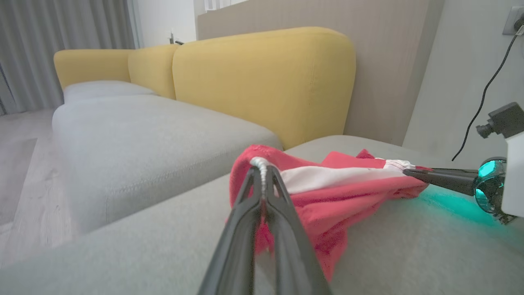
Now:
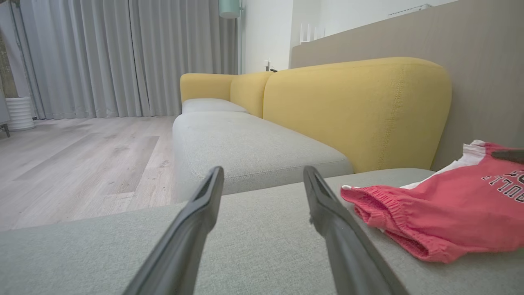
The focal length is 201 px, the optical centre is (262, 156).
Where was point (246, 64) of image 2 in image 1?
[144, 36]
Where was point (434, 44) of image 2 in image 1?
[338, 15]
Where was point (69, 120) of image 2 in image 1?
out of view
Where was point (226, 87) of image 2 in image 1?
[122, 64]
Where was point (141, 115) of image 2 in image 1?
[3, 113]
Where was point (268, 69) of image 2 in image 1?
[173, 41]
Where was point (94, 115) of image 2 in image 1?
out of view
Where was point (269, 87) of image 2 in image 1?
[178, 63]
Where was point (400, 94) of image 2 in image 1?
[316, 65]
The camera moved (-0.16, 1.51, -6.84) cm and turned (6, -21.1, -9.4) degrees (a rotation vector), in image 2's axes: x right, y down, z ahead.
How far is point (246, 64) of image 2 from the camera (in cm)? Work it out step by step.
In image 1: (144, 36)
Lens distortion: small
With the camera's turn undone = (144, 36) rotated by (-6, 21.1, 9.4) degrees = (248, 65)
Disparity in x = 248 - 246 = 2 px, too small to triangulate
Depth ≈ 296.8 cm
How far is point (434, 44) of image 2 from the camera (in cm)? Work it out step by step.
In image 1: (338, 15)
Lens distortion: too large to triangulate
Depth ≈ 72.6 cm
